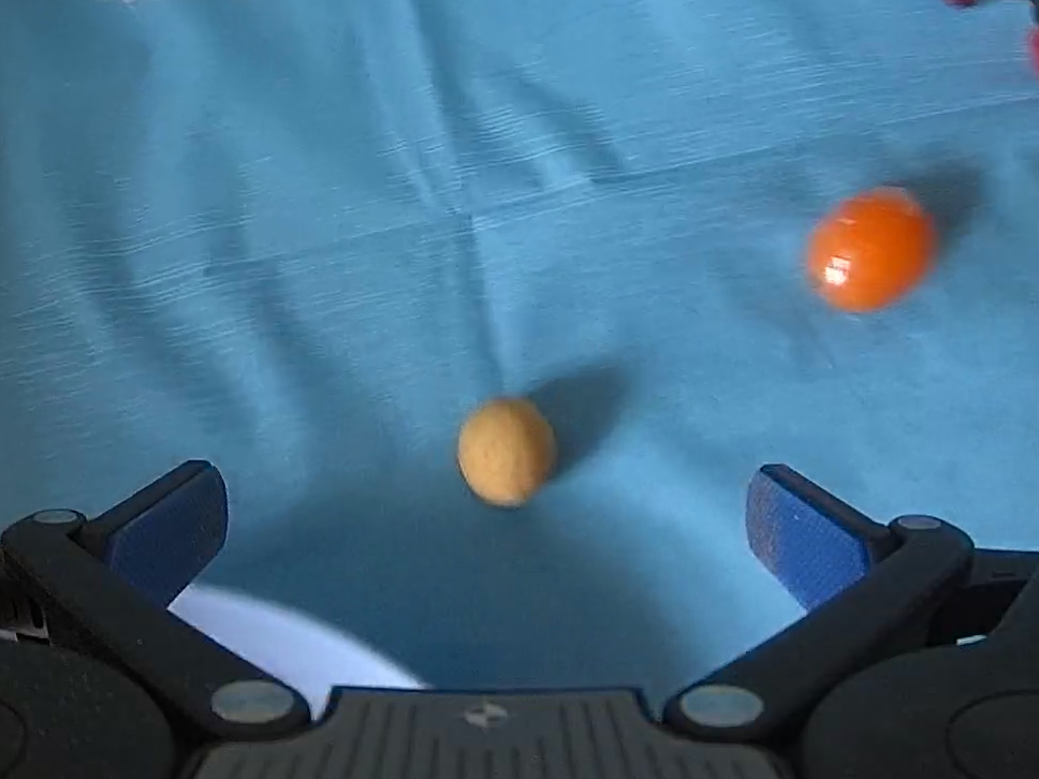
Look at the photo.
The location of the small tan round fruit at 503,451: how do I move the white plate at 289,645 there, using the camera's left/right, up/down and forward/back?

Right 5.1cm / up 4.3cm / forward 3.0cm

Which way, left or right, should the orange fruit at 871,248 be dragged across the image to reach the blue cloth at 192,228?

Left

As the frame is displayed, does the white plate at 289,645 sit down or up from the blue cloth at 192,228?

Down

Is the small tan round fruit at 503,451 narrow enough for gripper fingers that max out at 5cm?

Yes

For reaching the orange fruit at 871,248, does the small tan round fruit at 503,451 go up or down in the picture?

Up

